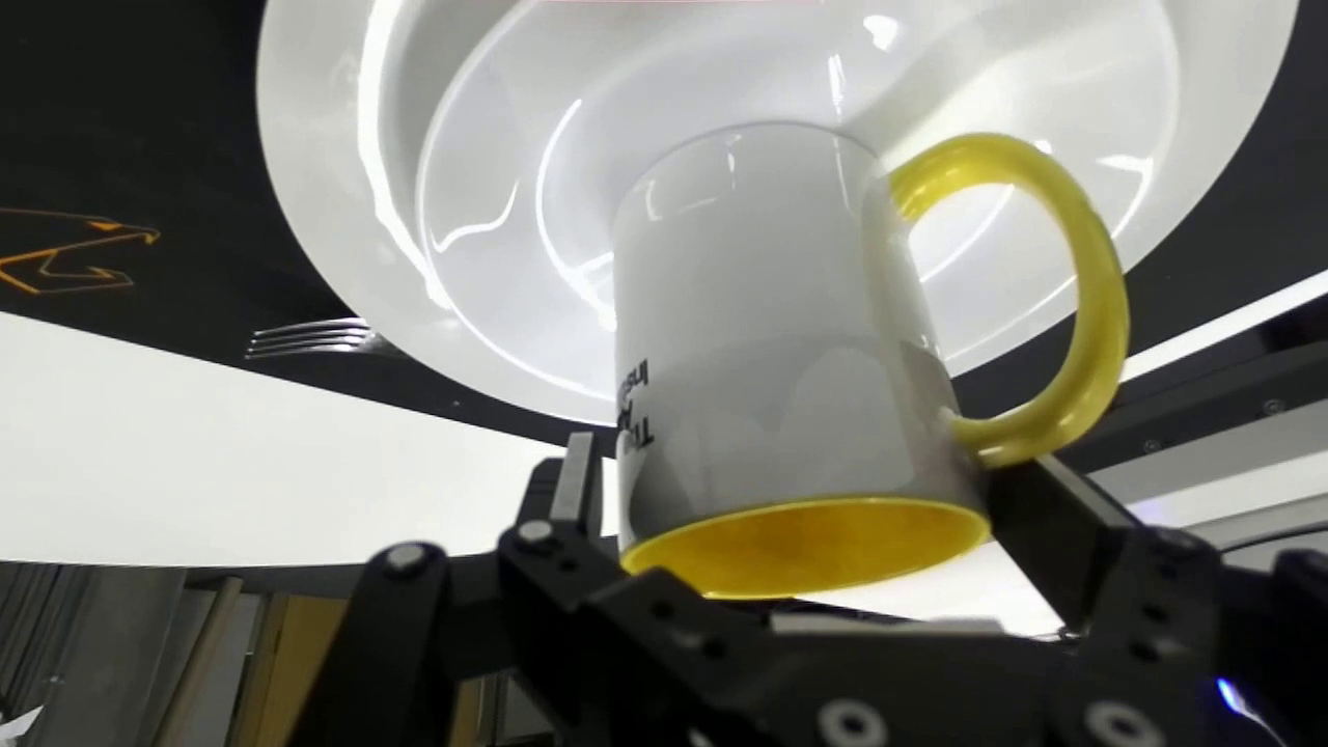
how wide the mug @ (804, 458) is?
10.6 centimeters
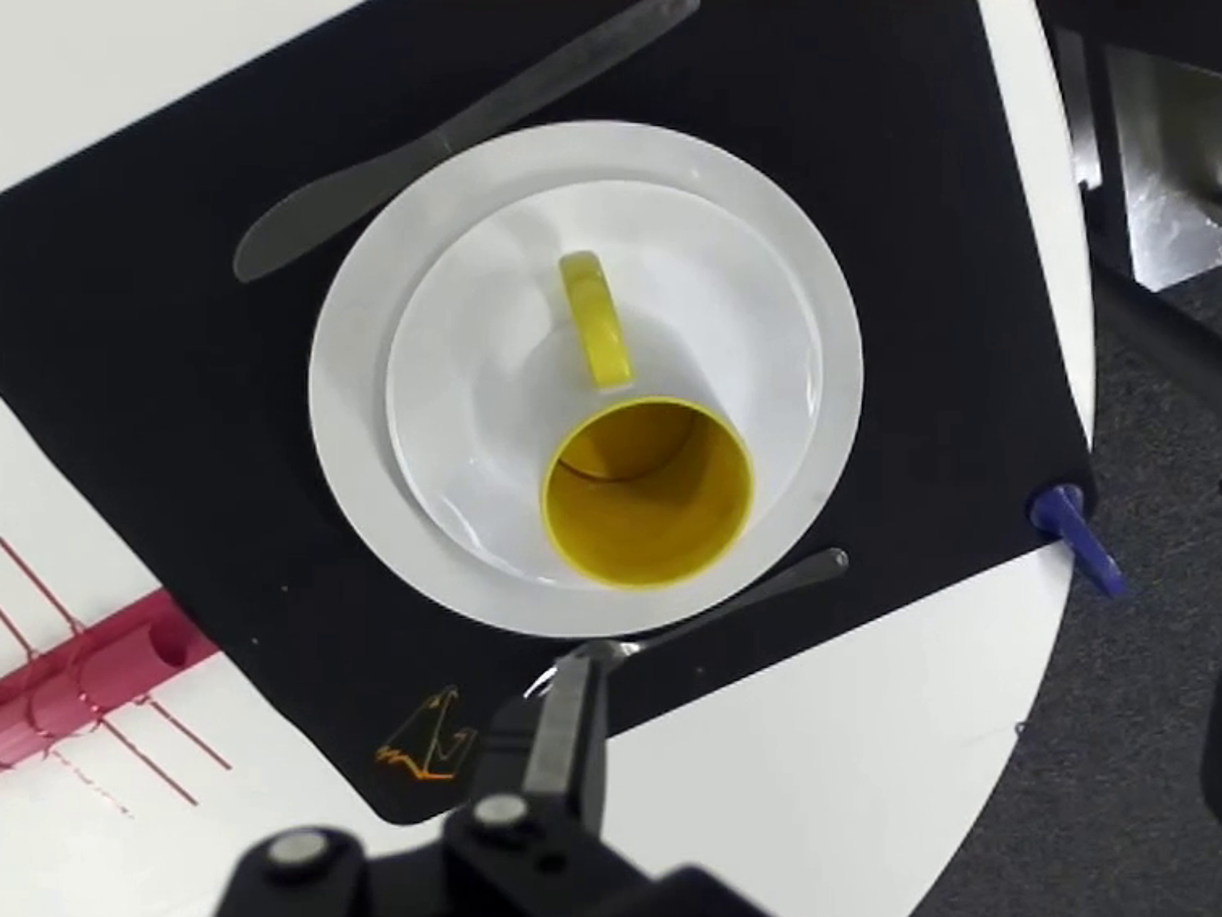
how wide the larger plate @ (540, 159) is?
23.9 centimeters
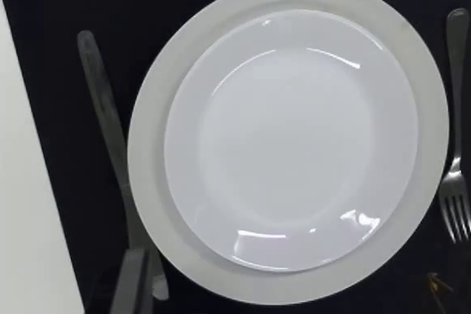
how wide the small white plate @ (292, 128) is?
19.0 centimeters
